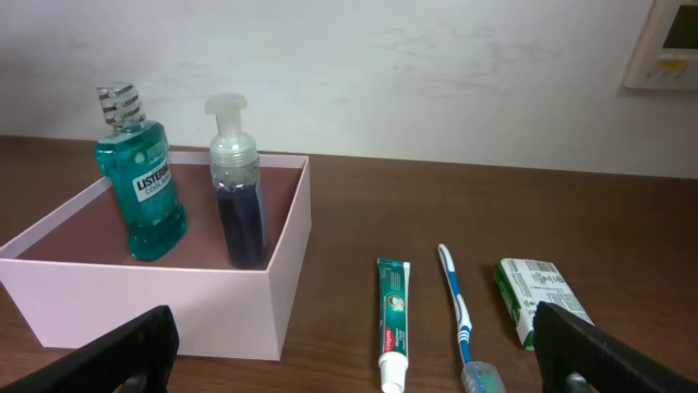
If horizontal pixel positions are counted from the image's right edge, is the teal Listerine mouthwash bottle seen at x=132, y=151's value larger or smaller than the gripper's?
Larger.
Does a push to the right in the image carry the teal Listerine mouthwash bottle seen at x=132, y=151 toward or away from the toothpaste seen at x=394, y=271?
Toward.
